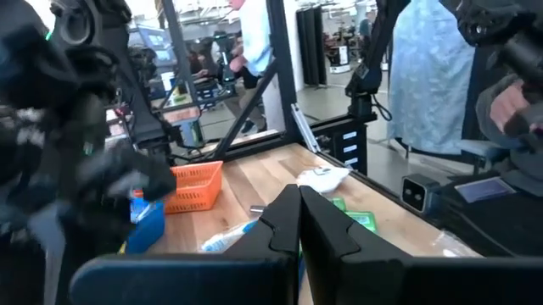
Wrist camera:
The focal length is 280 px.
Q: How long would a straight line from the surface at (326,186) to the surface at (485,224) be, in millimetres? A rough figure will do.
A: About 236 millimetres.
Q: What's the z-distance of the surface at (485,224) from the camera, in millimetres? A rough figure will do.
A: About 355 millimetres.
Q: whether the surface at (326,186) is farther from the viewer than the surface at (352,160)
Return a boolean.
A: False
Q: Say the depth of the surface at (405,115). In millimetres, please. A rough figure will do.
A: About 2456 millimetres.
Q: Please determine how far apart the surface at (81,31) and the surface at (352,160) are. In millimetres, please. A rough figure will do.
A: About 756 millimetres.
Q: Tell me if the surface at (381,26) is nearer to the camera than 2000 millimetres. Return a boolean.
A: True
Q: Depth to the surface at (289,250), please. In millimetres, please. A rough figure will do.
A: About 59 millimetres.
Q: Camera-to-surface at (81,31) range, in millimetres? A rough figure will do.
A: About 336 millimetres.
